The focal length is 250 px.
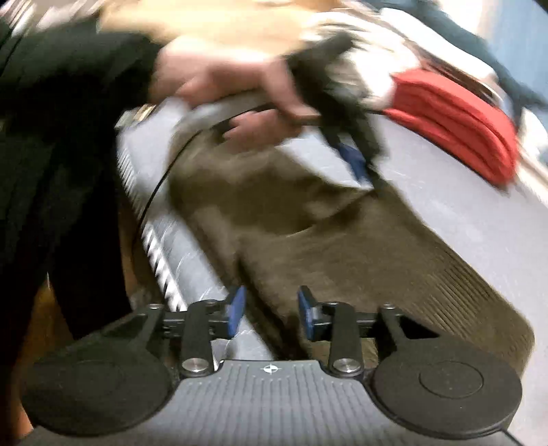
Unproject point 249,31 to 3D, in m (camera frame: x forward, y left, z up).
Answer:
(0.915, 0.115, 0.940)

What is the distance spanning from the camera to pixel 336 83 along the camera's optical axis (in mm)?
194

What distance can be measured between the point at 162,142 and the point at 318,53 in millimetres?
347

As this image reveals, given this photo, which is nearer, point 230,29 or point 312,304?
point 312,304

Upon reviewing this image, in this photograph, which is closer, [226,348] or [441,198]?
[226,348]

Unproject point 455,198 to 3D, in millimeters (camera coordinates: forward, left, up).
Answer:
(425, -372, 72)

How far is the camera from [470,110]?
57.8 cm

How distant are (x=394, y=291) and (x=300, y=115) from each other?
0.613 feet

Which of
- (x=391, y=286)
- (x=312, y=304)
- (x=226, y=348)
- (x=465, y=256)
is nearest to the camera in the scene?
(x=312, y=304)

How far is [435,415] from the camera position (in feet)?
0.114

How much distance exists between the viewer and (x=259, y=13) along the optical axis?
0.864m

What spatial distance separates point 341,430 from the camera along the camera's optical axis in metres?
0.037

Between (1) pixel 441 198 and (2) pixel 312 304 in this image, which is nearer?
(2) pixel 312 304

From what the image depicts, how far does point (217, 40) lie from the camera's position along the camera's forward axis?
87.8 centimetres

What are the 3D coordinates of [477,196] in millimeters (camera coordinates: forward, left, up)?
(455, -474, 86)

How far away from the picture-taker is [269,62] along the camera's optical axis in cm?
19.4

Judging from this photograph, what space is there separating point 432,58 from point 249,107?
3.288ft

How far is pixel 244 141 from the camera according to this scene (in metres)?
0.240

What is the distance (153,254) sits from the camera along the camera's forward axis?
0.792 feet

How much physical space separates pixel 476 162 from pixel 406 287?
0.661 m

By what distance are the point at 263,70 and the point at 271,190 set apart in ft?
0.518

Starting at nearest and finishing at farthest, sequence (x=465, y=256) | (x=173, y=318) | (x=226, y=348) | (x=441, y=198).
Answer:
1. (x=173, y=318)
2. (x=226, y=348)
3. (x=465, y=256)
4. (x=441, y=198)

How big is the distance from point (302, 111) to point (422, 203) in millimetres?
300
